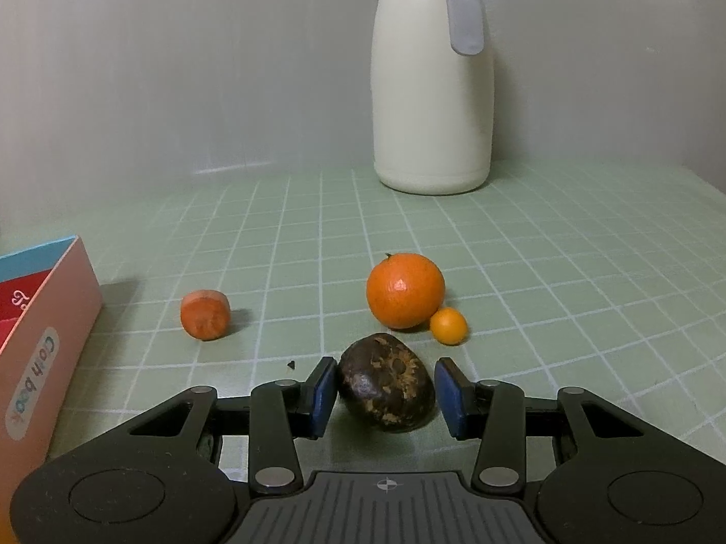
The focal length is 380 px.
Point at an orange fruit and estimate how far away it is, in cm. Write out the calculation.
Location: (406, 287)
Opposite edges: (376, 318), (432, 262)
Apparent span = √((432 - 376)² + (318 - 262)²) = 79 px
Physical span ≈ 4.2 cm
Distance from the camera = focal length · physical span / apparent span = 380 · 4.2 / 79 = 20.2 cm
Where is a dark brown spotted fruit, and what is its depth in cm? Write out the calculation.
Location: (386, 386)
Opposite edges: (348, 408), (422, 363)
Apparent span = √((422 - 348)² + (408 - 363)²) = 87 px
Physical span ≈ 3.3 cm
Distance from the camera = focal length · physical span / apparent span = 380 · 3.3 / 87 = 14.4 cm
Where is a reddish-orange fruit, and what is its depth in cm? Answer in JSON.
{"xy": [204, 310], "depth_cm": 19.6}
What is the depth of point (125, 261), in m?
0.29
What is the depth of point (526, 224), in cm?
32.3
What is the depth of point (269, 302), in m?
0.24
